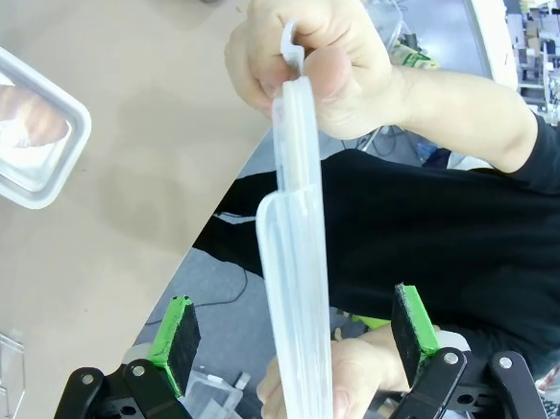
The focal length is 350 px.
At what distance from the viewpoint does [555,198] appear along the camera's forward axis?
0.394 metres

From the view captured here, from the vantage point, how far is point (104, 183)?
43.0 cm

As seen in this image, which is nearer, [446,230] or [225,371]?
[446,230]

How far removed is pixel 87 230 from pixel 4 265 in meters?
0.130

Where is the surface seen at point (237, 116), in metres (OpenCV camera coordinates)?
(-0.069, -0.152, 0.556)

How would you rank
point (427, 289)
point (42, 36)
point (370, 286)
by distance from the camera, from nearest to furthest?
point (42, 36)
point (427, 289)
point (370, 286)

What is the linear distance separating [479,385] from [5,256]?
48.9 centimetres

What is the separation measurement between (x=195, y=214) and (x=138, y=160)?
0.125 m

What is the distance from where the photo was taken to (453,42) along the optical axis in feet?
8.565

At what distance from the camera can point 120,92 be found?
1.389 feet

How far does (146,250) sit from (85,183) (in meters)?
0.134

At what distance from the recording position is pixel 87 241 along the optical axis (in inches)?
16.75

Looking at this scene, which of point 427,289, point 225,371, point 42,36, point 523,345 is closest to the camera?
point 42,36

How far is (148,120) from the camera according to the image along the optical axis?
0.458 metres

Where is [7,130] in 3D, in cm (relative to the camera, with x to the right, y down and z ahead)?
(-33.2, -9.8, 32.6)

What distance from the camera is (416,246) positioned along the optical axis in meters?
0.510

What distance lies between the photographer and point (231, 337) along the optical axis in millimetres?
1793

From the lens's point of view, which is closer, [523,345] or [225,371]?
[523,345]

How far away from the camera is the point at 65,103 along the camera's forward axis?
34.8 cm

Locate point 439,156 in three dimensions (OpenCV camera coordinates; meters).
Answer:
(1.269, -0.429, 2.580)

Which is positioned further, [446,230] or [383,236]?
[383,236]

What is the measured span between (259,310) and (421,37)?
2.271 m

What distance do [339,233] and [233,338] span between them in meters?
1.406
